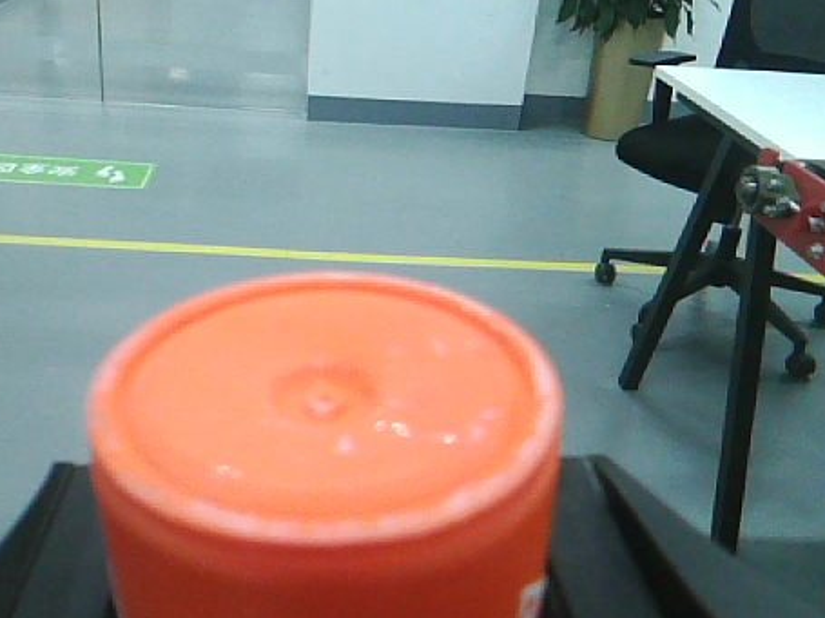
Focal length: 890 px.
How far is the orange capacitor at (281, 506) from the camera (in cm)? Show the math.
Physical size ~ 3.8 cm
Edge pixels: (98, 506), (552, 506)
Size in the image = 552 - 98 = 454 px
Distance from the camera = focal length * physical size / size in the image = 890 * 3.8 / 454 = 7.4 cm
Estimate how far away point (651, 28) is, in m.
3.67
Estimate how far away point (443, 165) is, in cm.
346.1
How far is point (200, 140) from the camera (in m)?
3.59
